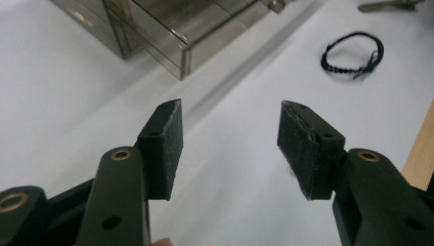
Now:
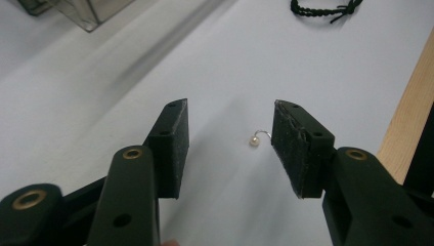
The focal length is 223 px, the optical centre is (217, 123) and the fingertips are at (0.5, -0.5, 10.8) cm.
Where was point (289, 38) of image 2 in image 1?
[319, 89]
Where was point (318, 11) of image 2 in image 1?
[344, 70]
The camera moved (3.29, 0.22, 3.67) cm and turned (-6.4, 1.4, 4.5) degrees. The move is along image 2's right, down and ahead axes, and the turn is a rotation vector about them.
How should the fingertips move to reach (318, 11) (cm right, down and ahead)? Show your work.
Same point in image 1: (344, 70)
Lens distortion: small
Without the rotation = (344, 70) rotated by (6.4, -1.4, -4.5) degrees = (336, 34)
Parallax in y = 34 - 11 = 23 px
Pixels from centre = 34 - 123 = -89 px
Depth = (focal length * move down - pixels from centre * move ahead) / parallax = (223 * 0.22 - (-89) * 3.67) / 23 = (49.06 - (-326.63)) / 23 = 375.69 / 23 = 16.3 cm
Right of the camera = (x - centre x) * depth / focal length = (318 - 217) * 16.3 / 223 = 7.4 cm
Down from the camera = (y - centre y) * depth / focal length = (11 - 123) * 16.3 / 223 = -8.2 cm
Offset = (right, down, depth) - fingertips = (7.4, -8.2, 16.3) - (0.5, -0.5, 10.8) = (6.9, -7.7, 5.5) cm
Between the fingers? no
